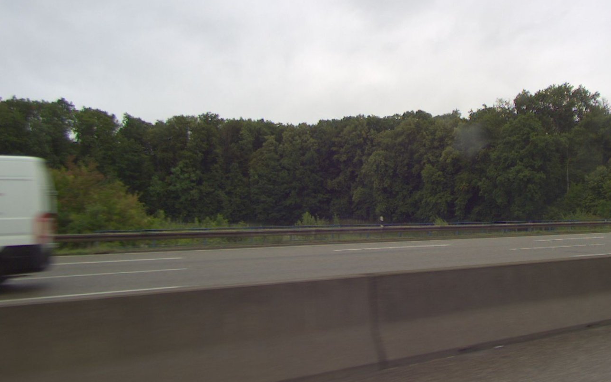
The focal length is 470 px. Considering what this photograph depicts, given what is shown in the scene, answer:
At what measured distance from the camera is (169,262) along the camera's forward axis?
33.7 ft

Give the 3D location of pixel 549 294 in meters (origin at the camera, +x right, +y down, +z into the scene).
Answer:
(2.95, 1.20, 5.32)

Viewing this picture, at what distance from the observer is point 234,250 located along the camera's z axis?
57.3ft

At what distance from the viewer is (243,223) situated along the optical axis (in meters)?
25.4

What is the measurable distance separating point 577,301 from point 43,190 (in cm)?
927

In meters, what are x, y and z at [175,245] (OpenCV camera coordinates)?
(-2.70, 1.11, 10.39)

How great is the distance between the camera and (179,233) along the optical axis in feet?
34.0

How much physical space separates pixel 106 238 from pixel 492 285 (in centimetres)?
765

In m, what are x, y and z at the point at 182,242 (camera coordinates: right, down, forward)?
(-2.55, 1.04, 10.35)

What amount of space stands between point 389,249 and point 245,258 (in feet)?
18.5

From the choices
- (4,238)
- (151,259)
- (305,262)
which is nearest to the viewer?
(4,238)

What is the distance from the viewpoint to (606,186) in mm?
71657

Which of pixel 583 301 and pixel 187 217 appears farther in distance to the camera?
pixel 187 217

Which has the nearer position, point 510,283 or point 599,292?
point 510,283

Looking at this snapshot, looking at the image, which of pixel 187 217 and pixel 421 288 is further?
pixel 187 217

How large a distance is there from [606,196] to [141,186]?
82.8m

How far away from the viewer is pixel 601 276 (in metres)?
5.73

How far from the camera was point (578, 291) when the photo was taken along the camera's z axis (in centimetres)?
552

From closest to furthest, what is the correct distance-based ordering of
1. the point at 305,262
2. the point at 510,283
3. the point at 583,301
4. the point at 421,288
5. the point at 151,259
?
1. the point at 421,288
2. the point at 510,283
3. the point at 583,301
4. the point at 151,259
5. the point at 305,262

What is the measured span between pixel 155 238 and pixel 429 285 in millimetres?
7000

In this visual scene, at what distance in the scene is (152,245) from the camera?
1028cm

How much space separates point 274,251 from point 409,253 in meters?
4.93

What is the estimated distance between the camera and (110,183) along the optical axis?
9.95 meters
